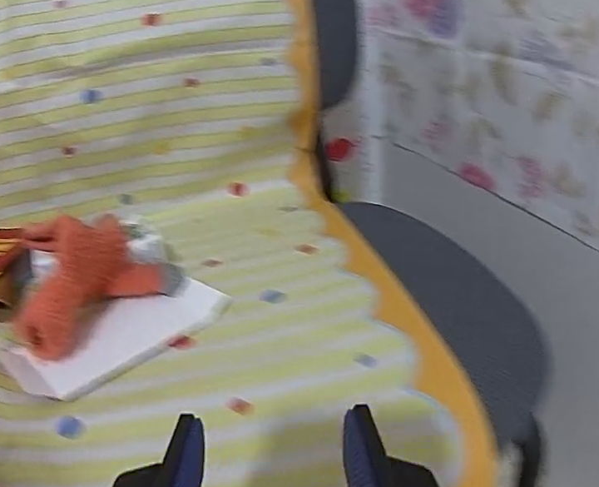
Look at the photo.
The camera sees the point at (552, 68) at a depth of 495 mm.
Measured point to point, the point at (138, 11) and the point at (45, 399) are 374 mm apart.
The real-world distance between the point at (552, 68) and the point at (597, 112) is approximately 74 mm.
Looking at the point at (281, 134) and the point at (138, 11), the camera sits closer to the point at (138, 11).
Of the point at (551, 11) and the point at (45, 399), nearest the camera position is the point at (45, 399).
